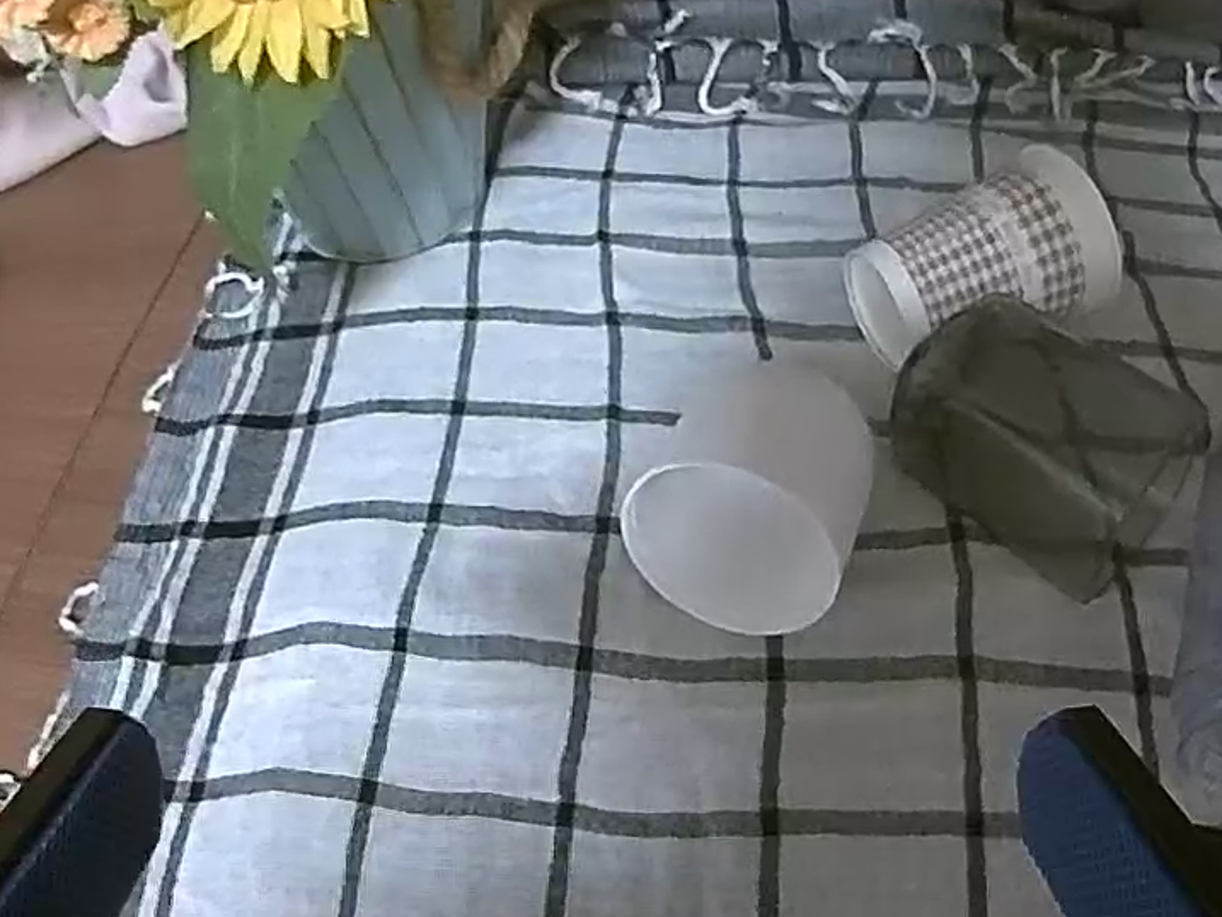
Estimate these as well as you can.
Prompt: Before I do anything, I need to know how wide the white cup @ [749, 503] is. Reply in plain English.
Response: The white cup @ [749, 503]: about 6.2 cm.

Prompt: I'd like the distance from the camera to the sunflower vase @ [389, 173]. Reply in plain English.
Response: Looks like 44.3 cm.

